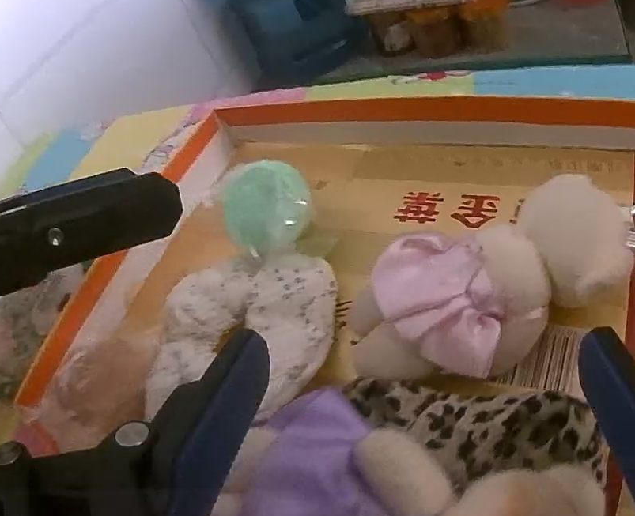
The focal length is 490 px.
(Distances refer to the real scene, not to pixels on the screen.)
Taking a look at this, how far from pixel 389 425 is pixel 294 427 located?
30mm

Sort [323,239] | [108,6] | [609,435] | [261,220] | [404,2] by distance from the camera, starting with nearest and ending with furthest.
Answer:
[609,435]
[261,220]
[323,239]
[108,6]
[404,2]

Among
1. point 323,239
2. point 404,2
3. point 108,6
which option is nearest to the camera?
point 323,239

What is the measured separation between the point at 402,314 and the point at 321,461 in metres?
0.057

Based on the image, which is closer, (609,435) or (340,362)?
(609,435)

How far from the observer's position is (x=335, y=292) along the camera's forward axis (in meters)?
0.209

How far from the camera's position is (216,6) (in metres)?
0.932

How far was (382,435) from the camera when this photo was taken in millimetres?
114

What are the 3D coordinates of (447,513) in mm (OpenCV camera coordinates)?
(27, 61, 101)

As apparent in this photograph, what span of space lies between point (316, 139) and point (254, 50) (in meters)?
0.888

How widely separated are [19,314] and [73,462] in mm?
201

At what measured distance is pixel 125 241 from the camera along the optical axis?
0.129m

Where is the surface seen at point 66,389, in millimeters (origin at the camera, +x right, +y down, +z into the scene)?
(-114, 60, 190)

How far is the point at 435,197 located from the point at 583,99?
85 mm

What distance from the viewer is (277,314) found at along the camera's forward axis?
19.2 centimetres

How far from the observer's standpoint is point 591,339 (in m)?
0.100

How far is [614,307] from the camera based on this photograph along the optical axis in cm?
15.5

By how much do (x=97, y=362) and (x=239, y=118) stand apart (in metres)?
0.182

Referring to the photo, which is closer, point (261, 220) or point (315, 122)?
point (261, 220)

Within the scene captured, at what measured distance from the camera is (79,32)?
0.669 m

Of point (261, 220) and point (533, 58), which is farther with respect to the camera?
point (533, 58)

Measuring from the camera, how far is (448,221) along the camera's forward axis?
21.5 centimetres

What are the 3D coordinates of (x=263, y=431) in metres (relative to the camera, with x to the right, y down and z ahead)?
(-0.017, 0.048, 0.130)
